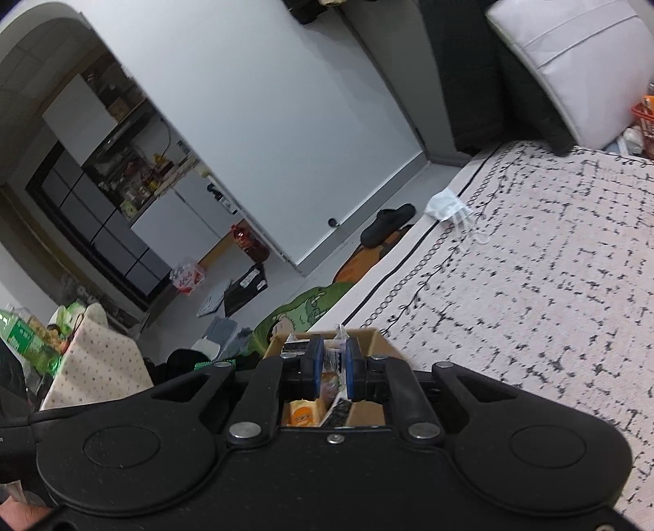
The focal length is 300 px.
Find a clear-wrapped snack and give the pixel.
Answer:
(336,352)

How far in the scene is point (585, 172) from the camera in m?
0.315

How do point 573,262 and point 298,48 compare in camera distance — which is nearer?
point 573,262

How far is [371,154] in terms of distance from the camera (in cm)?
142.5

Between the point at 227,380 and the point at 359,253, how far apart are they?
1277 mm

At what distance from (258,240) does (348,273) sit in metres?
0.759

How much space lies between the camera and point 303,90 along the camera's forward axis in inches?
46.36

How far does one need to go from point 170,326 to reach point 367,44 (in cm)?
229.2

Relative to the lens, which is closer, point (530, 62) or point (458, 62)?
point (530, 62)

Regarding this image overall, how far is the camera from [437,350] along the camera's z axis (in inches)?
12.85

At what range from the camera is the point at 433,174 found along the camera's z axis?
1.461m

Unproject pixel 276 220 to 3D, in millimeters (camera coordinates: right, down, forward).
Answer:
(-264, -216, 1350)

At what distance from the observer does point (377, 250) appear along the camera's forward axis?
128.0 centimetres

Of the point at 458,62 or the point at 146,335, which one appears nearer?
the point at 458,62

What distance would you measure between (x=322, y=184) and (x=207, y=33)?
2.911 feet

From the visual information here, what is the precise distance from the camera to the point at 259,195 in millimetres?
1275

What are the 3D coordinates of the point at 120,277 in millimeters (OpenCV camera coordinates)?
(-2209, 97, 2578)

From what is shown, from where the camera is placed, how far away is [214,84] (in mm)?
1014
